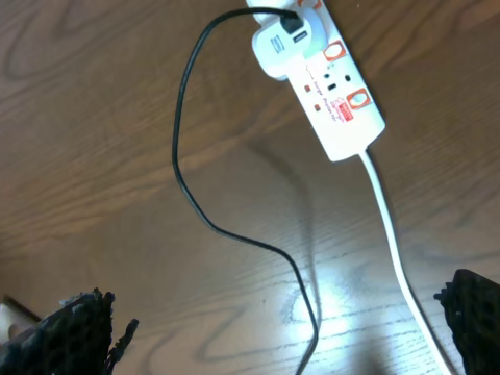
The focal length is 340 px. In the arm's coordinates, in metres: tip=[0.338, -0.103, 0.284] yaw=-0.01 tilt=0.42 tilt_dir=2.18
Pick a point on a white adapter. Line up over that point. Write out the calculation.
White adapter: at (302, 53)
Where the gripper would land: (332, 194)
Offset right in the image ≈ -0.026 m
Offset up in the image ≈ 0.139 m
Image right, in the arm's axes = (cos(yaw), sin(yaw)) = (cos(-0.01), sin(-0.01)) = (1.000, -0.010)
Image up, in the arm's axes = (-sin(yaw), cos(yaw)) = (0.010, 1.000)
Move = offset right × image right + offset up × image up = -0.026 × (1.000, -0.010) + 0.139 × (0.010, 1.000) = (-0.025, 0.139) m
Goal = tip + move = (0.338, -0.103) + (-0.025, 0.139) = (0.313, 0.036) m
Length of the move = √((-0.025)² + 0.139²) = 0.141 m
Lined up before the move (within 0.02 m)? 0.141 ≥ 0.02, so no
